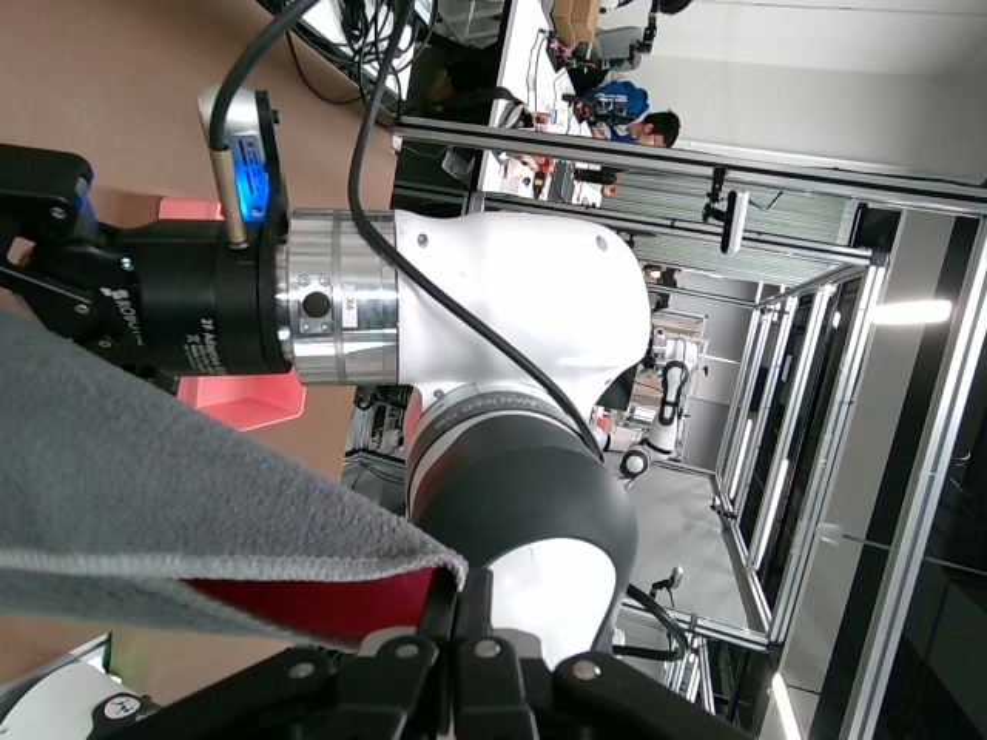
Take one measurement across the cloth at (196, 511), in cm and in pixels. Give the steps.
Physical size: about 6.0 cm
Edges: (137, 623), (238, 433)
Apparent size = sqrt((238 - 137)^2 + (623 - 433)^2) = 215 px
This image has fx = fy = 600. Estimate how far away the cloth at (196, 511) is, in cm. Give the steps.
Distance = focal length * physical size / apparent size = 600 * 6.0 / 215 = 16.7 cm
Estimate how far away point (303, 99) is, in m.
1.009
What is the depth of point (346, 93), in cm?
112.0
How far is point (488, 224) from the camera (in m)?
0.371
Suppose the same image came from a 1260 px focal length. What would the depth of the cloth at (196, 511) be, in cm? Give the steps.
Distance = focal length * physical size / apparent size = 1260 * 6.0 / 215 = 35.2 cm
